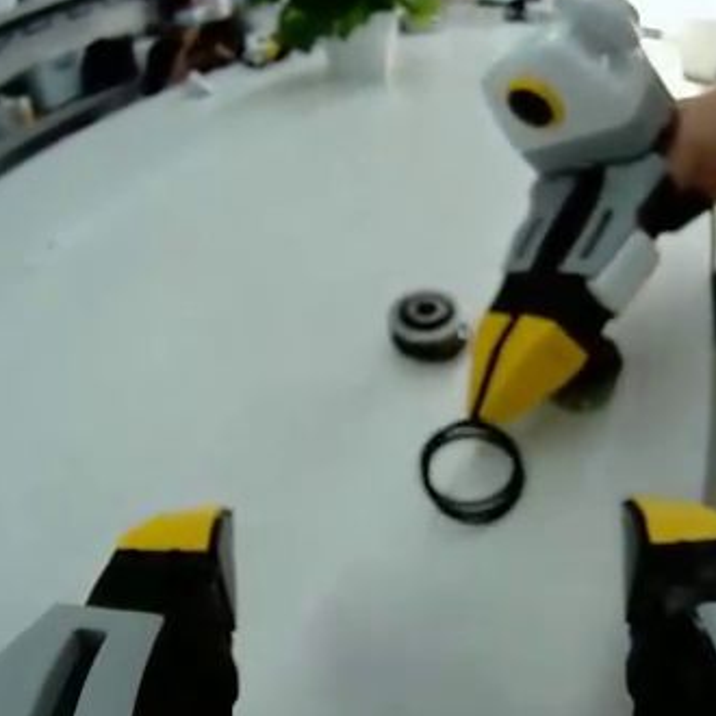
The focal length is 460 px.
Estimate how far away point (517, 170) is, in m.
0.440
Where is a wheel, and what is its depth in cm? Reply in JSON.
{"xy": [428, 324], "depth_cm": 24.2}
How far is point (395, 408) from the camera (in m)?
0.224
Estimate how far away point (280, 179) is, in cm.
45.3
